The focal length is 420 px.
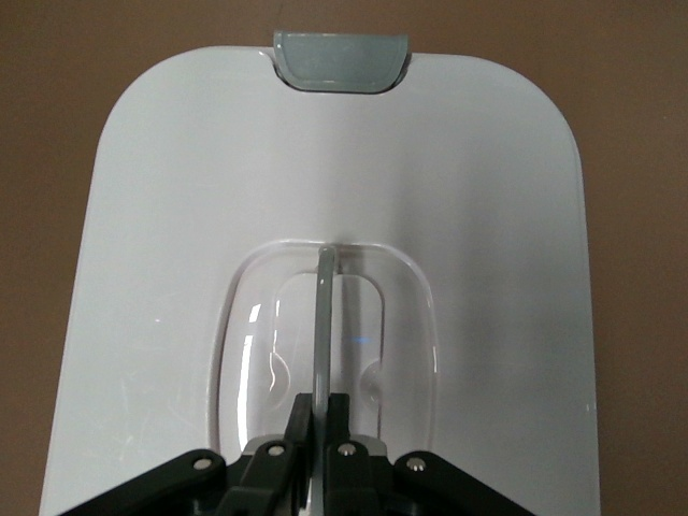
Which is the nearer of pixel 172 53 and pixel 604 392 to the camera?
pixel 604 392

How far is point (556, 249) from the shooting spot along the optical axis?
20.2 centimetres

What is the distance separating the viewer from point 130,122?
0.212 metres

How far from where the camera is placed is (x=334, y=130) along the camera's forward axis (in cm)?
21.4

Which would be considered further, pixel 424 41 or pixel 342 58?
pixel 424 41

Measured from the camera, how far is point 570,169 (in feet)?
0.688

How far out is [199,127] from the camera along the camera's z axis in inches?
8.39

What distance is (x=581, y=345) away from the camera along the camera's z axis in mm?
193

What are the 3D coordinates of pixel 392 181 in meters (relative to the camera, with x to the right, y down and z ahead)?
(0.023, -0.041, 0.209)

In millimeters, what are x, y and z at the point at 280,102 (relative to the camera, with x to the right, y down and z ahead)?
(-35, -83, 216)

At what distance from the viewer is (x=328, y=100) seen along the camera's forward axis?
21.5 centimetres

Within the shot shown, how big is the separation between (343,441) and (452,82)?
18.5 cm

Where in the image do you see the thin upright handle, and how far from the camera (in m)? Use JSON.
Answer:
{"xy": [324, 312], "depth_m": 0.177}

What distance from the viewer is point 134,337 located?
19.4 centimetres

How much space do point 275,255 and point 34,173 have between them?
0.243m

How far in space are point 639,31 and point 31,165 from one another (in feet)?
1.602

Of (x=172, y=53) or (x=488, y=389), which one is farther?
(x=172, y=53)

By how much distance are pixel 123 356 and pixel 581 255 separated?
0.729 ft
